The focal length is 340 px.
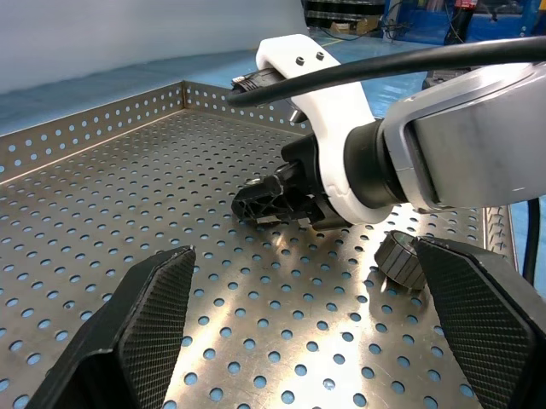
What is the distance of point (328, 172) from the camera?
17.3 centimetres

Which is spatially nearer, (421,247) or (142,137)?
(421,247)

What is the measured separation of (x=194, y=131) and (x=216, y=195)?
0.141m

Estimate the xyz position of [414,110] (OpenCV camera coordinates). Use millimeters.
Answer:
(56, -38, 134)

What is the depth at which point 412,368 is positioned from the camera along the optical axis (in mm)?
173

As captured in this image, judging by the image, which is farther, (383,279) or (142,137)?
(142,137)

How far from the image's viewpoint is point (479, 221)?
28.0 centimetres

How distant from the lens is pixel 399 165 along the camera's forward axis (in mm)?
145

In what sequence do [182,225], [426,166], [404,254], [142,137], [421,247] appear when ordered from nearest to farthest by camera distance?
[421,247] → [426,166] → [404,254] → [182,225] → [142,137]

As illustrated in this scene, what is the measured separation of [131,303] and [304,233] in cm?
19.4

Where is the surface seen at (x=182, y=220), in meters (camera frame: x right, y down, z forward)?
(-0.073, 0.011, 0.264)

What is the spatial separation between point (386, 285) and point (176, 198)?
0.182 metres

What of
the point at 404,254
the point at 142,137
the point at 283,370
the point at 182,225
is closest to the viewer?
the point at 283,370

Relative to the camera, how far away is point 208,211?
0.901ft

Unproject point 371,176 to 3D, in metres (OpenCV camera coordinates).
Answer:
(0.047, -0.014, 0.163)

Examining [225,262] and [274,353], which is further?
[225,262]

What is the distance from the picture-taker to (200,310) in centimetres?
19.4

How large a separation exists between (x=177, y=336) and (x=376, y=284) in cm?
16.2

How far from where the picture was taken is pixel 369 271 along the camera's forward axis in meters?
0.228

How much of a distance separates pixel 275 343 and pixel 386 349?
0.200ft

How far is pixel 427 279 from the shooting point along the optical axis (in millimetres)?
100

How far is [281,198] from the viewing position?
217mm

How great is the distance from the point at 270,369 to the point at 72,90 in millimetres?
515
